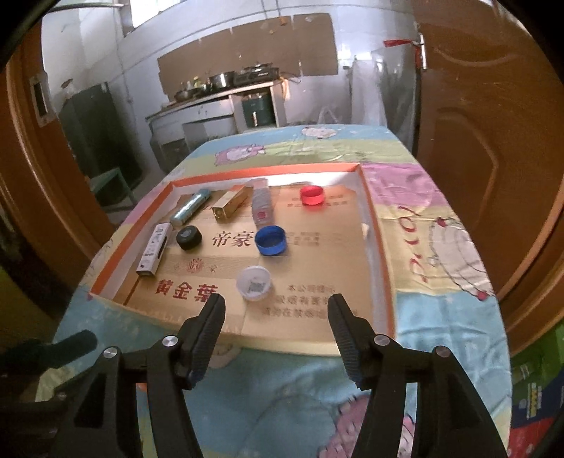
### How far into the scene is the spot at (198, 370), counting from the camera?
6.9 cm.

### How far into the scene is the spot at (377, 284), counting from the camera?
16.5 cm.

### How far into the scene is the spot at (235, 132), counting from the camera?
174.0 cm.

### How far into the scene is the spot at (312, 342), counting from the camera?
11.7 cm.

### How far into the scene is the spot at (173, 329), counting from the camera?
16.2 cm.

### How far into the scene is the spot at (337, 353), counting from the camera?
12.8 cm.

